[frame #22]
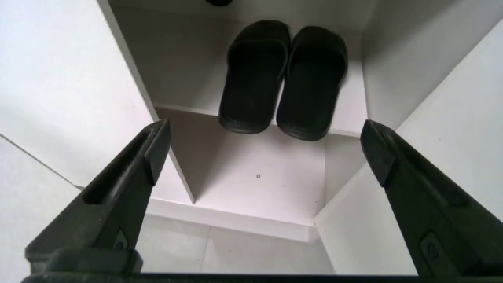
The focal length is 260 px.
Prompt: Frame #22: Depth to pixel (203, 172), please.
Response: 22.3 inches

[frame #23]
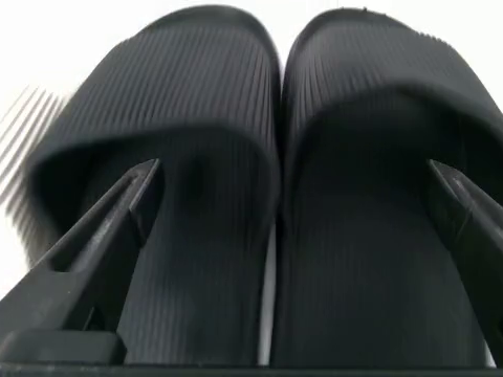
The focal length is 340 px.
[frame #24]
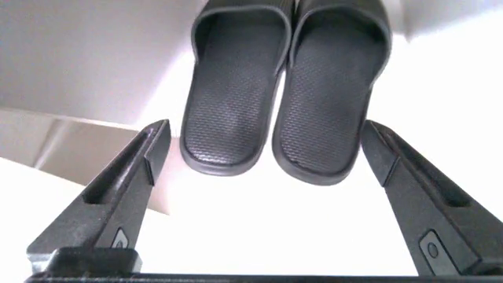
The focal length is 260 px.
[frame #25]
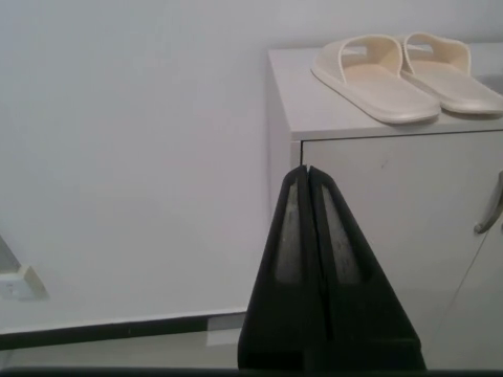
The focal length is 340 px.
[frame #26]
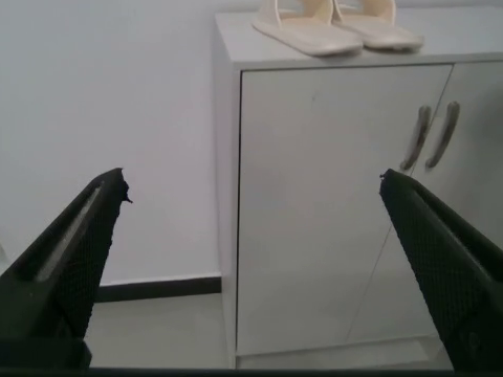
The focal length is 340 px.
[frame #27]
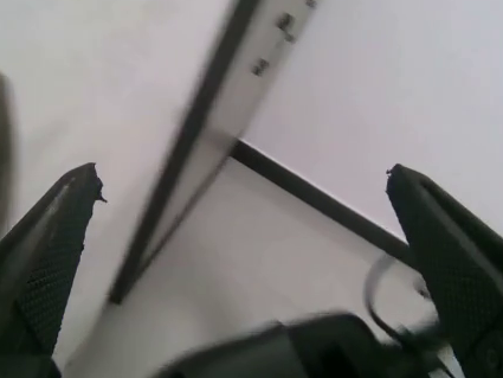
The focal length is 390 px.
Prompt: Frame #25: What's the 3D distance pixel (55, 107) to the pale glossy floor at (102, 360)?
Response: 21.7 inches

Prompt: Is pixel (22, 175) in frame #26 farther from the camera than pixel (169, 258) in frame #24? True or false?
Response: true

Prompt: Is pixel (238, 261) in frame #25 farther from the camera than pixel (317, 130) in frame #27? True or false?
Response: false

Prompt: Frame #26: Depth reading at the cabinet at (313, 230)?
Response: 17.9 inches

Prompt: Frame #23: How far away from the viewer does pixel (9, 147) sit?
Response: 7.6 inches

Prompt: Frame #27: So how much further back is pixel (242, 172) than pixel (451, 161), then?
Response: 8.2 inches

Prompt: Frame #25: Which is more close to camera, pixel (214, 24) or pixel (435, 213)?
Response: pixel (435, 213)

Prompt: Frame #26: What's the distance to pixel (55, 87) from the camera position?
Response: 19.8 inches

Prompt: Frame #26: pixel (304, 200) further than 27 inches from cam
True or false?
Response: false

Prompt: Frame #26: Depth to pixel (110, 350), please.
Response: 28.1 inches

